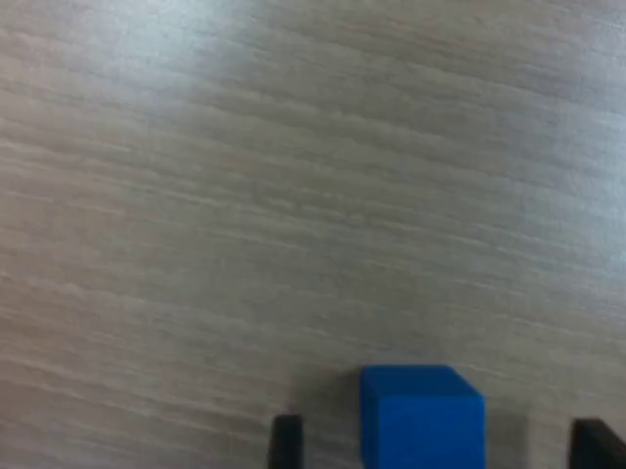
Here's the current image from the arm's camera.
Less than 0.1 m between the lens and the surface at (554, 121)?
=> nope
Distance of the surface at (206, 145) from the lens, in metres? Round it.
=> 0.16 m
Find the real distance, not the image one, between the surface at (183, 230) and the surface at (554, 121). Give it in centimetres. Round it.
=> 10 cm
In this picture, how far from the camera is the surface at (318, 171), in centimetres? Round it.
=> 16 cm
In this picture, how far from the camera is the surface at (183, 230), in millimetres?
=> 159 mm
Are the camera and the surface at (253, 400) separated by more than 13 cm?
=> yep
